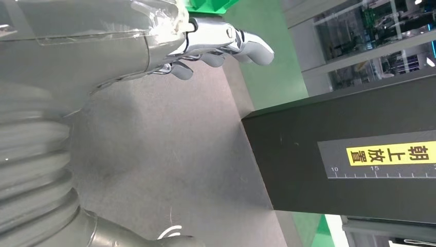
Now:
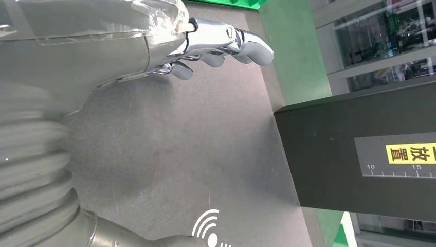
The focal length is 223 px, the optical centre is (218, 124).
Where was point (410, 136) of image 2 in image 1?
[368, 139]
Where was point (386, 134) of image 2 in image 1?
[347, 137]
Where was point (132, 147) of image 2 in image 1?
[77, 173]
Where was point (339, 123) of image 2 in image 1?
[302, 128]
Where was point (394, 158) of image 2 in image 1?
[354, 161]
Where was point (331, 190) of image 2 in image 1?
[300, 193]
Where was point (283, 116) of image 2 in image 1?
[251, 121]
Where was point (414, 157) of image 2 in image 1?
[372, 158]
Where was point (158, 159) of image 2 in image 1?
[108, 182]
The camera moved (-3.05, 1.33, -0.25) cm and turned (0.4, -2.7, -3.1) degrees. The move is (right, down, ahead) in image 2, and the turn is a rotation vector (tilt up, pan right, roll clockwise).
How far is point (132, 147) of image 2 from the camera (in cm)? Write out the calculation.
In image 1: (77, 173)
Lens distortion: small
With the camera's turn undone = (77, 173) rotated by (-0.4, 2.7, 3.1) degrees = (89, 166)
Disparity in x = 89 - 132 = -43 px
Pixels from centre = 89 - 218 = -129 px
Depth = (focal length * move right - pixels from centre * move ahead) / disparity = (223 * (-3.05) - (-129) * (-0.25)) / (-43) = (-680.15 - 32.25) / (-43) = -712.4 / (-43) = 16.6 cm
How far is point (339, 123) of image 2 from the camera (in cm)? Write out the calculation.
In image 1: (302, 128)
Lens distortion: small
With the camera's turn undone = (302, 128) rotated by (-0.4, 2.7, 3.1) degrees = (314, 135)
Disparity in x = 314 - 339 = -25 px
Pixels from centre = 314 - 218 = 96 px
Depth = (focal length * move right - pixels from centre * move ahead) / disparity = (223 * (-3.05) - 96 * (-0.25)) / (-25) = (-680.15 - (-24)) / (-25) = -656.15 / (-25) = 26.2 cm
